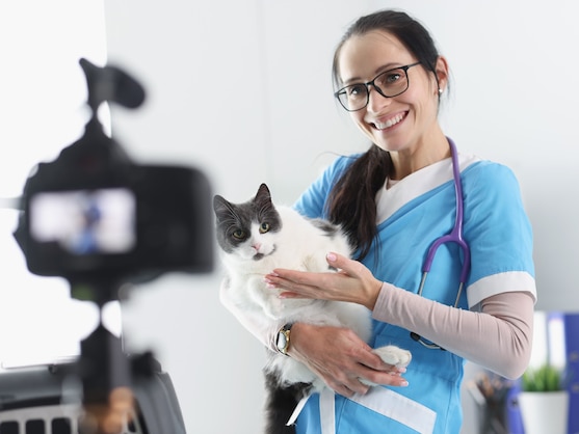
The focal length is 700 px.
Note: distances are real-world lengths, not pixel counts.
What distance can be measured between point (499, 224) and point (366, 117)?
0.27 meters

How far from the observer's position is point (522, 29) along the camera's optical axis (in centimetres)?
274

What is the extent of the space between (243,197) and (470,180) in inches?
36.7

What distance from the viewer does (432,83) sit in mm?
1209

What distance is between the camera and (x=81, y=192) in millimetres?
258

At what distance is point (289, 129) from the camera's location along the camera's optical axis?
112 inches

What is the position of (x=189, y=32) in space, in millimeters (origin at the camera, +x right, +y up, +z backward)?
(-280, 517, -1979)

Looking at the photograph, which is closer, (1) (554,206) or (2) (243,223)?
(2) (243,223)

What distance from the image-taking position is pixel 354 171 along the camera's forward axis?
1.29 meters

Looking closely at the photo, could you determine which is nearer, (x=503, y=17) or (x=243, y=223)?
(x=243, y=223)

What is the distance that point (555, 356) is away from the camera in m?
2.38

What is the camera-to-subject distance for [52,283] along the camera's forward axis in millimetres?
281

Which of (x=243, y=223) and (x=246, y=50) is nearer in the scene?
(x=243, y=223)

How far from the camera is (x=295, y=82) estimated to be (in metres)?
2.91

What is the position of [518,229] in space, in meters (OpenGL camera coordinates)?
(0.36, -0.02, -1.09)

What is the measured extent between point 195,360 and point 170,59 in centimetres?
78

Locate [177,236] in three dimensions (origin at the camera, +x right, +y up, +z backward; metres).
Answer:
(-0.04, -0.01, -0.26)

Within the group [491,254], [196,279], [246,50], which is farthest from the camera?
[246,50]

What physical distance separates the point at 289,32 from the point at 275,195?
696mm

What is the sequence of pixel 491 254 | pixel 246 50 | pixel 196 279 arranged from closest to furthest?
pixel 196 279 → pixel 491 254 → pixel 246 50

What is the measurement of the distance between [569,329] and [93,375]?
2363 millimetres

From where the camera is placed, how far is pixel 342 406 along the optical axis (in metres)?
1.11

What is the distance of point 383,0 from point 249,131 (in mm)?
1509
